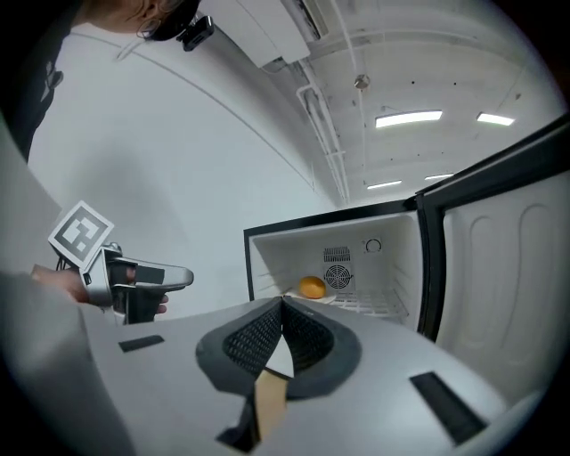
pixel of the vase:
Not in view.
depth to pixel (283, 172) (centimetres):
129.6
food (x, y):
(312, 287)
